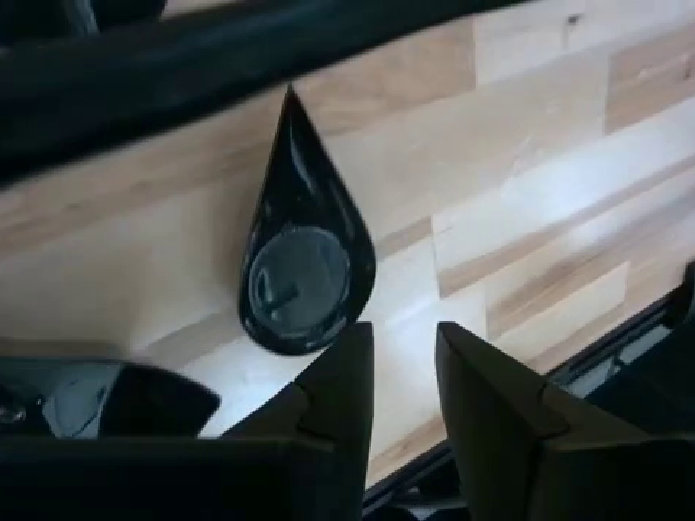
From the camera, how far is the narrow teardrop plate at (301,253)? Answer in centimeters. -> 15.2
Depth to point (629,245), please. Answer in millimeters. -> 260
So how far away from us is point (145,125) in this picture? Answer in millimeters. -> 125
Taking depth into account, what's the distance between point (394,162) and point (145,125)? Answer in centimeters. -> 8.1
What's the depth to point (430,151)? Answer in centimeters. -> 17.1
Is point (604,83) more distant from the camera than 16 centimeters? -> yep
